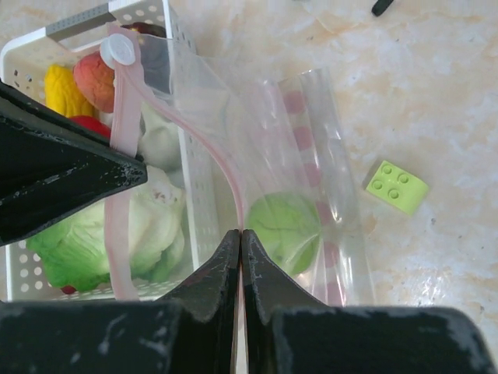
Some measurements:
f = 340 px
- The cabbage at pixel <68, 245> would fall on which page of a book spread, right or left, if the image is printed mirrored? Return JSON.
- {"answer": "right"}
- In a mirrored, selfie-style preview of this shot, which way from the green block at pixel <395, 186> is the cabbage at pixel <68, 245>: right or left? Return JSON.
- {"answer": "right"}
- Sliding a ruler held flat across the picture from its top edge downward, which of the cabbage at pixel <68, 245> or the green block at pixel <395, 186> does the ruler reach first? Return JSON.
- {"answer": "the green block"}
